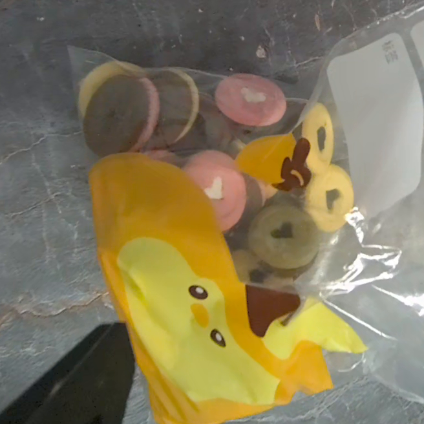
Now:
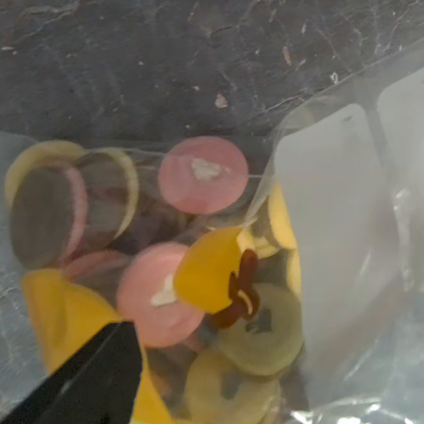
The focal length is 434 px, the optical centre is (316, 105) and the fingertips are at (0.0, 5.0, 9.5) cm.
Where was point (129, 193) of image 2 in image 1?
[193, 102]
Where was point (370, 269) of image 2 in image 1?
[396, 157]
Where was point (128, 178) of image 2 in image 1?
[192, 92]
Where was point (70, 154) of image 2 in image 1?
[141, 70]
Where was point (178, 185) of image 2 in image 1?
[231, 103]
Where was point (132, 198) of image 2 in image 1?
[195, 107]
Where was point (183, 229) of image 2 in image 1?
[227, 142]
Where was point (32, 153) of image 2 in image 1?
[109, 66]
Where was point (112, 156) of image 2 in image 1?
[177, 74]
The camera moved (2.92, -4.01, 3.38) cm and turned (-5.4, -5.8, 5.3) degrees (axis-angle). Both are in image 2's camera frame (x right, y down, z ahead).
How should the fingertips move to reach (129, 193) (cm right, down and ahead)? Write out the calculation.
Same point in image 1: (193, 102)
Lens distortion: small
With the camera's turn undone = (193, 102) rotated by (5.4, 5.8, -5.3) degrees = (237, 71)
Shift in y = 71 − 193 = -122 px
Pixels from centre = 71 − 105 = -34 px
Depth = (focal length × move down − pixels from centre × move ahead) / shift = (434 × (-4.01) − (-34) × 3.38) / (-122) = (-1740.34 − (-114.92)) / (-122) = -1625.42 / (-122) = 13.3 cm
Right of the camera ≈ -5.7 cm
Down from the camera ≈ 2.5 cm
Offset = (right, down, depth) − fingertips = (-5.7, 2.5, 13.3) − (0.0, 5.0, 9.5) = (-5.7, -2.5, 3.8) cm
Between the fingers? no
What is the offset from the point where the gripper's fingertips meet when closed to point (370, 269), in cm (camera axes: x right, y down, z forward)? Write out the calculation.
Same point in image 1: (396, 157)
Lens distortion: small
With the camera's turn undone = (396, 157) rotated by (5.4, 5.8, -5.3) degrees = (444, 107)
Shift in y = 107 − 269 = -162 px
Pixels from centre = 107 − 105 = 2 px
Depth = (focal length × move down − pixels from centre × move ahead) / shift = (434 × (-4.01) − 2 × 3.38) / (-162) = (-1740.34 − 6.76) / (-162) = -1747.1 / (-162) = 10.8 cm
Right of the camera ≈ 1.3 cm
Down from the camera ≈ 3.8 cm
Offset = (right, down, depth) − fingertips = (1.3, 3.8, 10.8) − (0.0, 5.0, 9.5) = (1.3, -1.2, 1.3) cm
Between the fingers? no
